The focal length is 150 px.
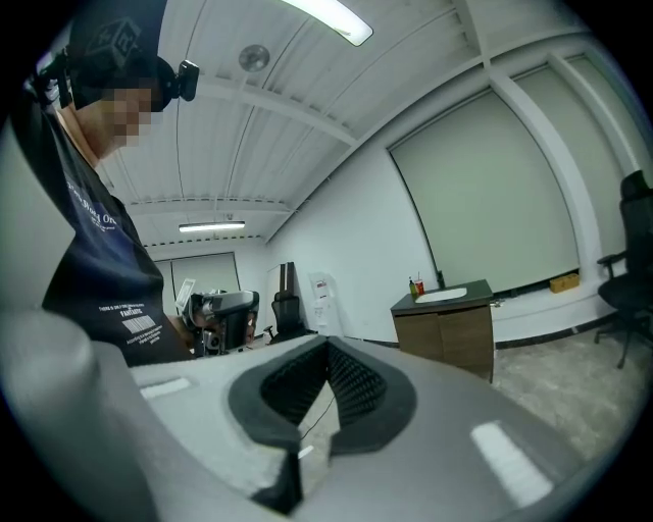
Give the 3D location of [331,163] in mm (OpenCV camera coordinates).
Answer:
(45, -1348, 1928)

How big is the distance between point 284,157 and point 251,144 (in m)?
0.470

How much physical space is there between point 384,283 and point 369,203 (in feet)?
3.300

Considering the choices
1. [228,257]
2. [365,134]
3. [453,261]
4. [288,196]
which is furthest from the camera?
[228,257]

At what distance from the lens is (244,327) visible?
9.54 inches

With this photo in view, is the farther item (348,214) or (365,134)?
(348,214)

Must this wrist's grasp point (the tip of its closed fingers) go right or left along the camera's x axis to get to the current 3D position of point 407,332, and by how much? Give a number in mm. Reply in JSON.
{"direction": "right", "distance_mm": 660}

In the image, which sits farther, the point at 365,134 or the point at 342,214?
the point at 342,214

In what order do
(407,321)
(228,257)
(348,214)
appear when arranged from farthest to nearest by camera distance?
(228,257) > (348,214) > (407,321)

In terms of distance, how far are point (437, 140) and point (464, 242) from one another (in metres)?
1.119

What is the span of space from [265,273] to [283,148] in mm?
3328

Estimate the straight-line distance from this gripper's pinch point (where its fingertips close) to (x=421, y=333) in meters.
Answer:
1.295

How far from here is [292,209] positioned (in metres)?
2.879

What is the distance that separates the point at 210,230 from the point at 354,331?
3.672m

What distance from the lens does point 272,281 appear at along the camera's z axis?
3566mm

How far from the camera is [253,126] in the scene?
3.919 feet

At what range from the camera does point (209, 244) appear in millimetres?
3400

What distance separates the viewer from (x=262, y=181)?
82.92 inches

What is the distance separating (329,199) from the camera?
2.325 metres

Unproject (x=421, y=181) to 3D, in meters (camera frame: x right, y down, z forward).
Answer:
(1.025, -0.860, 1.421)

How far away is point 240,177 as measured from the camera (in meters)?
1.851

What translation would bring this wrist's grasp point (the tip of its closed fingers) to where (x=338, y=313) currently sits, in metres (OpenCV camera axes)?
(0.177, 0.814, 2.334)

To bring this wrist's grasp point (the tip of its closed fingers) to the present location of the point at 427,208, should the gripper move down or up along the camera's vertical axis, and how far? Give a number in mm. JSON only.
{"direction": "up", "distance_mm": 612}

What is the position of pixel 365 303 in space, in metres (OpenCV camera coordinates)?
(0.520, 0.586, 2.037)

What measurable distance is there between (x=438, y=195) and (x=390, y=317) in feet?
4.921

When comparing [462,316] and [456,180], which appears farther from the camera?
[456,180]

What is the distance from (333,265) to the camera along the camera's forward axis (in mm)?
2429
